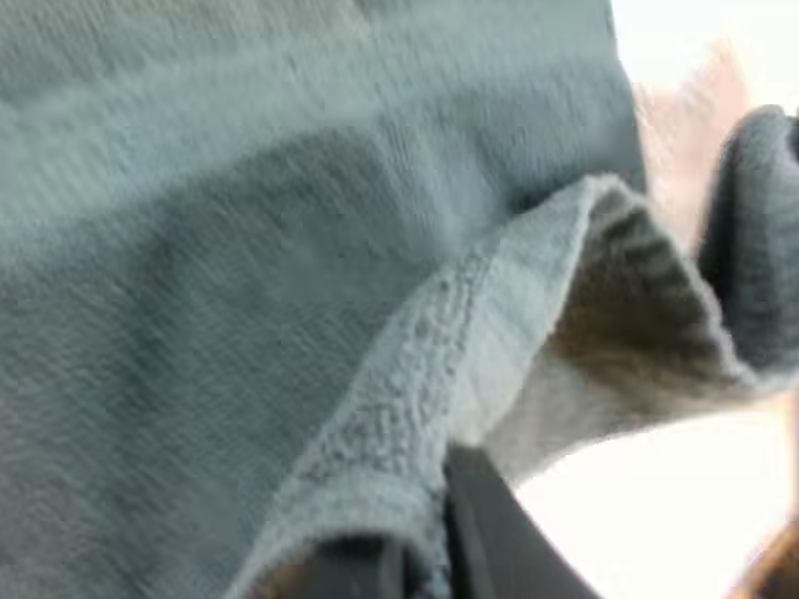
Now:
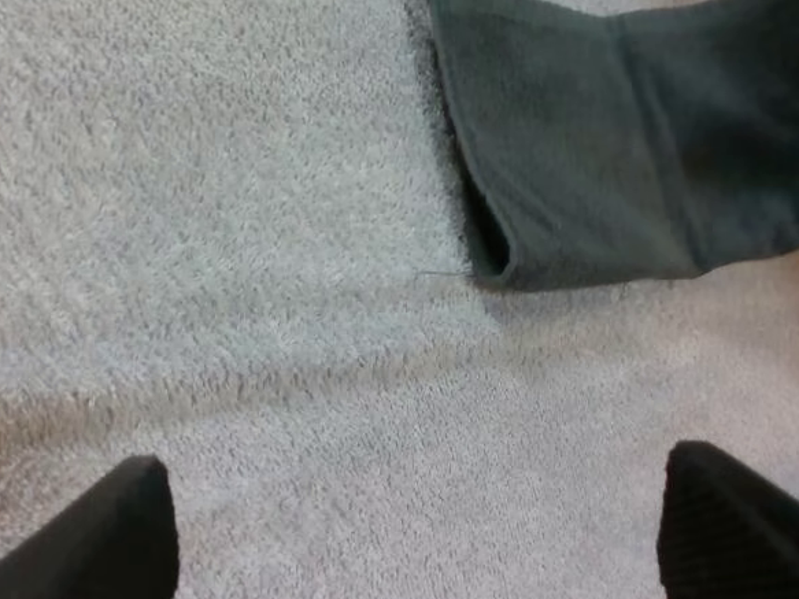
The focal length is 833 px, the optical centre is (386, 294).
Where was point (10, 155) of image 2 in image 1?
out of view
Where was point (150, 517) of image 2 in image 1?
on the gripper
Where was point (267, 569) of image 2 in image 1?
out of view
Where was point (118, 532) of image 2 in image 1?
on the gripper
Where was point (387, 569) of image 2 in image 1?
out of view
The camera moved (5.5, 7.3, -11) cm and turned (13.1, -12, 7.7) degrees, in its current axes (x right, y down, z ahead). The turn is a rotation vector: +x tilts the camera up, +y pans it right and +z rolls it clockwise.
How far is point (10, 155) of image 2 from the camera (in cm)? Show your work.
Same point in image 1: out of view, so can't triangulate
Depth by eye: about 24.8 cm
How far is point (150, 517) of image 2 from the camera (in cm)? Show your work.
Same point in image 1: it moves with the camera, so can't triangulate
Depth by eye: about 9.1 cm
